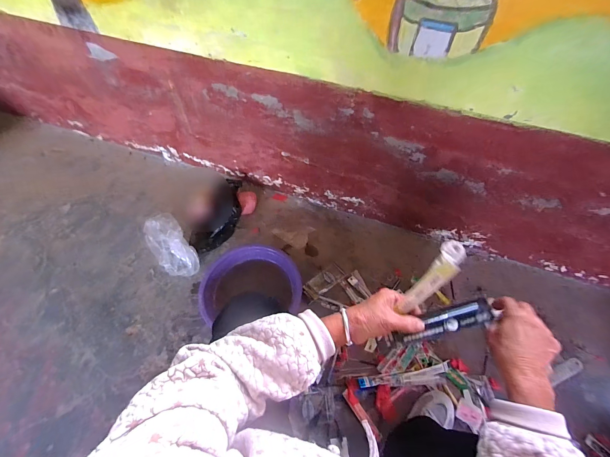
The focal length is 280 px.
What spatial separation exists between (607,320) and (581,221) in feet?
1.525

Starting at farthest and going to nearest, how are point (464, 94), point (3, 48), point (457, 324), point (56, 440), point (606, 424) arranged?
1. point (3, 48)
2. point (606, 424)
3. point (56, 440)
4. point (464, 94)
5. point (457, 324)

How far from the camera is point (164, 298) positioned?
3.026 feet

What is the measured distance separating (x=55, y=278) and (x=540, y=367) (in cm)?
127.2

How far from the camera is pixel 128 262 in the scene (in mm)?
984

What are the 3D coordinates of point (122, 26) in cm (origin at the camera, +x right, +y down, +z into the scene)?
(-50.9, -56.3, 78.8)

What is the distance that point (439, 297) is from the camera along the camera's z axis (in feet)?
3.046

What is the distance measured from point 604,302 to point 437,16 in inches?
44.67

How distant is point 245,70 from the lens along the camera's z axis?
0.767 meters

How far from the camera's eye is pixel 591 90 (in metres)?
0.575

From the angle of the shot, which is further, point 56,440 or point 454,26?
point 56,440

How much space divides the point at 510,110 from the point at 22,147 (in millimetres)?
1875

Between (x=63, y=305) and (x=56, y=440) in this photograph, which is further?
(x=63, y=305)

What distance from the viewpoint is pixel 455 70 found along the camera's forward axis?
593 mm

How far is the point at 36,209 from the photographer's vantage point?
1077 mm

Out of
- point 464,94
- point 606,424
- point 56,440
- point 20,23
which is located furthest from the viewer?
point 20,23

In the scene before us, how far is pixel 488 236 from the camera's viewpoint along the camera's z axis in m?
0.965

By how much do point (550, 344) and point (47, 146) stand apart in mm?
1861

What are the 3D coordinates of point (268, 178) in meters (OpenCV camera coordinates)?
(-0.141, -0.194, 1.102)

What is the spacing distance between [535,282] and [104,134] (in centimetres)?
184.7

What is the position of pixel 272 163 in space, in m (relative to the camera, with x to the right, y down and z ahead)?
(-0.119, -0.237, 1.038)

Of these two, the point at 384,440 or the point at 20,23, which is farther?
the point at 20,23

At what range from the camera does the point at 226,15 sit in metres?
0.674
